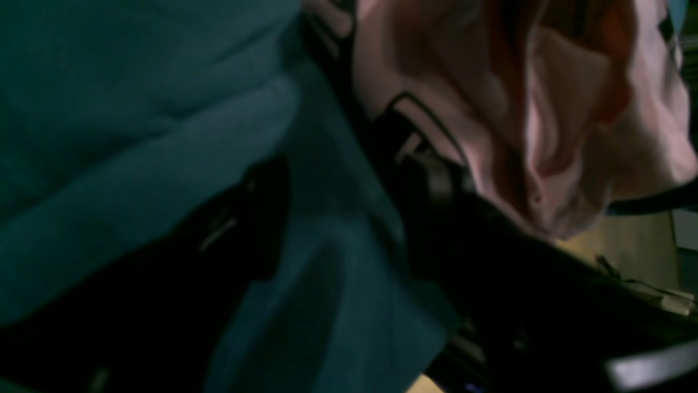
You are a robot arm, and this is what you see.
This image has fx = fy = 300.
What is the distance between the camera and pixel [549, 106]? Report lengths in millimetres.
122 mm or so.
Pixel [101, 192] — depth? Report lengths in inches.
Depth: 3.7 in.
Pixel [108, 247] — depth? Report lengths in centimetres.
Somewhere near 9.6 cm.
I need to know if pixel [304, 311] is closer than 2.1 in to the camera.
no
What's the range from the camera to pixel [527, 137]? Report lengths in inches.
Estimated at 4.7 in.
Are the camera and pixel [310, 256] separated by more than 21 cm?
no
